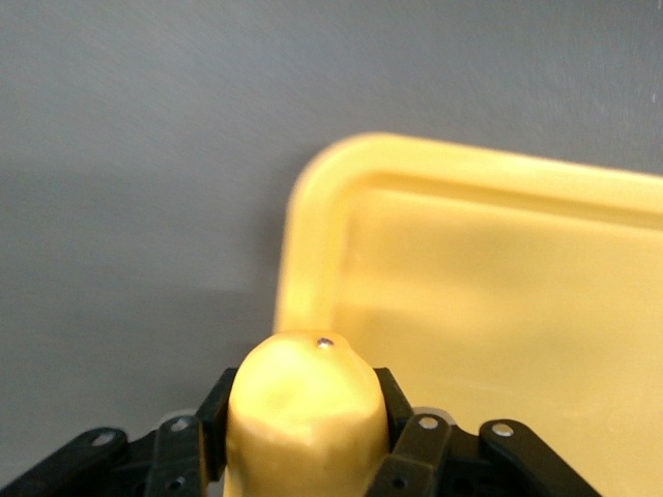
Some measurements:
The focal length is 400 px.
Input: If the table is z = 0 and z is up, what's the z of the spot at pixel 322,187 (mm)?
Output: 26 millimetres
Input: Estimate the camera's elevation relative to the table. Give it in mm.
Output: 193 millimetres
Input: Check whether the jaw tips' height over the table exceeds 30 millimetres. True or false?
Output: true
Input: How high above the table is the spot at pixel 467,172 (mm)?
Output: 23 millimetres
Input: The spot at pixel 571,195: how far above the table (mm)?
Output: 18 millimetres
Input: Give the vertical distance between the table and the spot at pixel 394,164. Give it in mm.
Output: 23 millimetres
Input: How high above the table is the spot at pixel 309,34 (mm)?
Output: 0 millimetres
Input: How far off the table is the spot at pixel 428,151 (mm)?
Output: 25 millimetres
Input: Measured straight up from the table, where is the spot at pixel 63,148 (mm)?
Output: 0 millimetres
